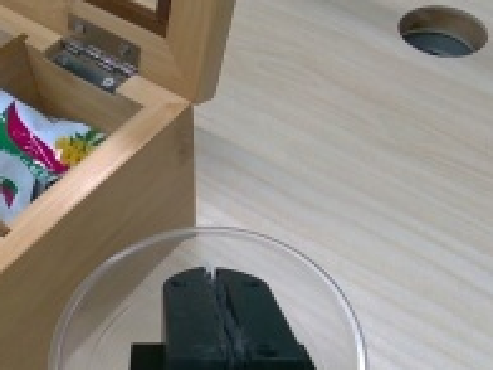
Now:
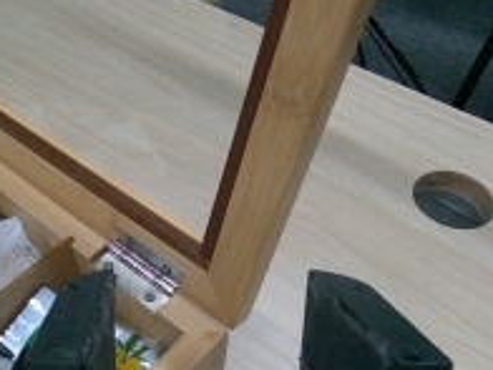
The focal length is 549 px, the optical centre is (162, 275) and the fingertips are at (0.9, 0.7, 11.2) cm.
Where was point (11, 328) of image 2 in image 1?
out of view
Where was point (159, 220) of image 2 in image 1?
out of view
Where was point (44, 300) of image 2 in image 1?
out of view
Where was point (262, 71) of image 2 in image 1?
out of view
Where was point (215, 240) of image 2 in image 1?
[169, 0]
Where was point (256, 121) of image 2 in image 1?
out of view
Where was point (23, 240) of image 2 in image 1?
out of view
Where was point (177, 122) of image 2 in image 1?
out of view
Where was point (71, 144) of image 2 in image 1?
out of view
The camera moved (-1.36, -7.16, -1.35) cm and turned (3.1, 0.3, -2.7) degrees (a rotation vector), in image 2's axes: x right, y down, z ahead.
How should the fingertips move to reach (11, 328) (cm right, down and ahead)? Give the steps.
In image 1: out of view, so can't triangulate
Estimated depth: about 23.0 cm
Right of the camera = (x - centre x) * depth / focal length = (11 - 162) * 23.0 / 549 = -6.3 cm
Down from the camera = (y - centre y) * depth / focal length = (328 - 275) * 23.0 / 549 = 2.2 cm
From the fingertips = (right, down, depth) - fingertips = (-6.3, 2.2, 23.0) - (0.9, 0.7, 11.2) = (-7.2, 1.5, 11.8) cm
Between the fingers? no
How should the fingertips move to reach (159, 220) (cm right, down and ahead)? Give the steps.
In image 1: out of view, so can't triangulate
Estimated depth: about 22.1 cm
Right of the camera = (x - centre x) * depth / focal length = (159 - 162) * 22.1 / 549 = -0.1 cm
Down from the camera = (y - centre y) * depth / focal length = (220 - 275) * 22.1 / 549 = -2.2 cm
From the fingertips = (right, down, depth) - fingertips = (-0.1, -2.2, 22.1) - (0.9, 0.7, 11.2) = (-1.0, -2.9, 10.9) cm
Between the fingers? no
